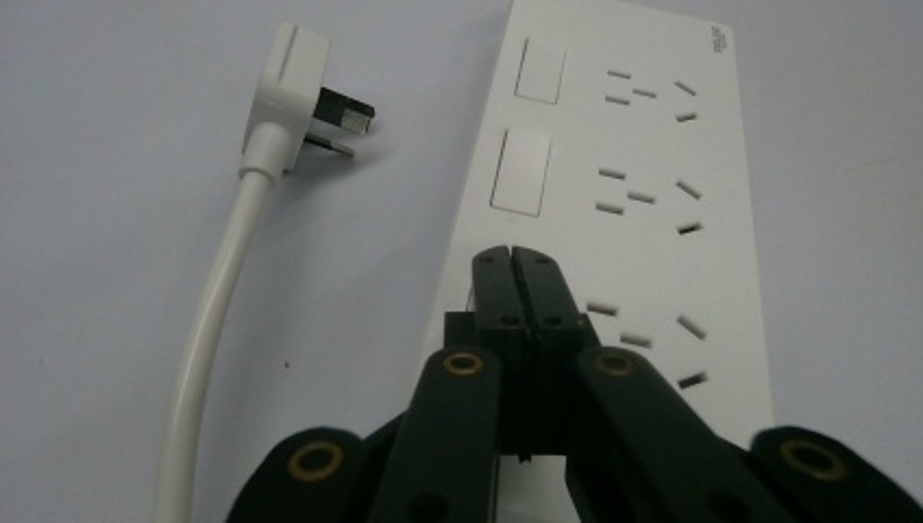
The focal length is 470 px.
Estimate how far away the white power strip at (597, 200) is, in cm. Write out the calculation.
Real span ≈ 8.2 cm
Edge pixels: (472, 167), (754, 241)
Apparent span = √((754 - 472)² + (241 - 167)²) = 292 px
Depth = focal length · real span / apparent span = 470 · 8.2 / 292 = 13.2 cm
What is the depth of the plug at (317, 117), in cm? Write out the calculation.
Real span ≈ 3.1 cm
Edge pixels: (256, 95), (356, 132)
Apparent span = √((356 - 256)² + (132 - 95)²) = 107 px
Depth = focal length · real span / apparent span = 470 · 3.1 / 107 = 13.6 cm
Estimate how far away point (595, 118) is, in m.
0.149
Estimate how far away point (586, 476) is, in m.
0.071
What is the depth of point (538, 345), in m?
0.076
